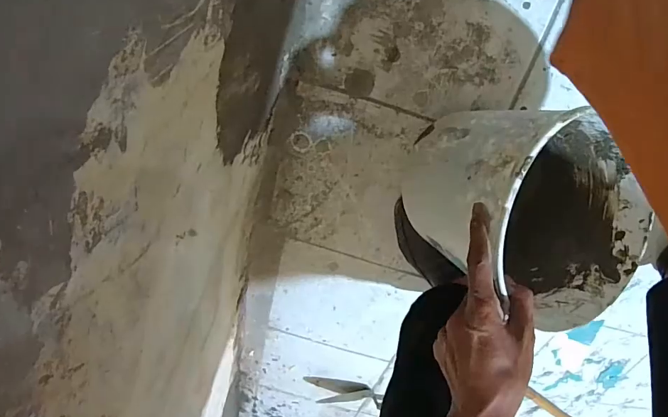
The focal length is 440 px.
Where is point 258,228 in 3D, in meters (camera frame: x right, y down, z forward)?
(-0.137, 0.035, 0.787)

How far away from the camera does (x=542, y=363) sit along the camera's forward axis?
89.9cm

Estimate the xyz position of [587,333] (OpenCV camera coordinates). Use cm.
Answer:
(54.6, 27.6, 81.1)

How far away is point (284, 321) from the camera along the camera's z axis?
0.965 metres

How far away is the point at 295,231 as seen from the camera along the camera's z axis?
0.785 metres

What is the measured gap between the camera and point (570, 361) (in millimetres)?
888

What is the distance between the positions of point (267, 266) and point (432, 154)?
1.544ft

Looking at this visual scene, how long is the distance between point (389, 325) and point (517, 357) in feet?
1.904

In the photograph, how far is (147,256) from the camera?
29.5 centimetres

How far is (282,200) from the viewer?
0.746 meters

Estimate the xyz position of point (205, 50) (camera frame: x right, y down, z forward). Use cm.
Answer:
(-9.2, -11.0, 28.6)

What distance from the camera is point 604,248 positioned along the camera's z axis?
46.3 cm

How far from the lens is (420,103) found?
603mm

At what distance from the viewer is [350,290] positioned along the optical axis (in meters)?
0.861
